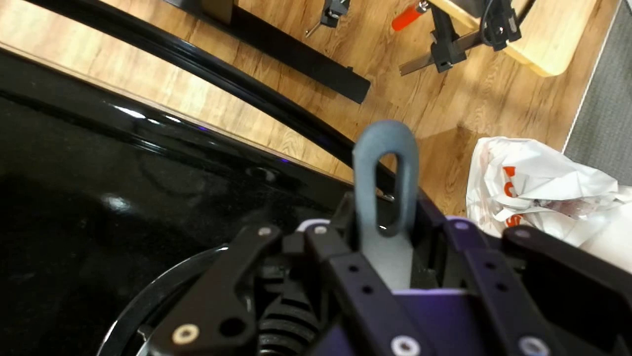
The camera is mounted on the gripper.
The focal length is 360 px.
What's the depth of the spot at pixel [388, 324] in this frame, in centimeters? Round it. 7 cm
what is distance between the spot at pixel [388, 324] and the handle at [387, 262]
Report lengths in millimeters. 88 mm
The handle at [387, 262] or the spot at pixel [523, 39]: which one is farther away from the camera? The spot at pixel [523, 39]
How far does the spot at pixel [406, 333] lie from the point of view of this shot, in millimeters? 72 mm
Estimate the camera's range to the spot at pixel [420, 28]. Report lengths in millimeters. 1287 mm
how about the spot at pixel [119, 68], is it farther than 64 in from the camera No
